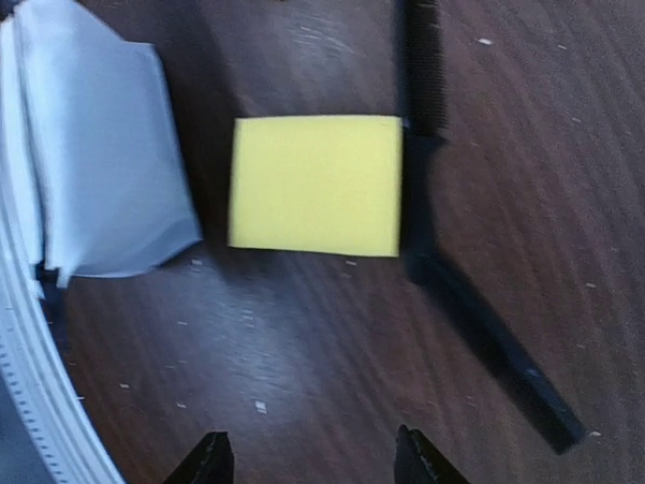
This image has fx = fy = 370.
Swiping the comb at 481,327 toward the gripper: left or right, from the camera's view? Return JSON. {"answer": "left"}
If the gripper swept sideways toward the comb, which of its sides, left or right, would the gripper reach last, as seen from the camera? Return JSON. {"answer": "right"}
In top-left-origin pixel coordinates, would checking whether the y of the yellow sponge block at 317,179 is below the y of the comb numerically return true? Return JSON. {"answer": "yes"}
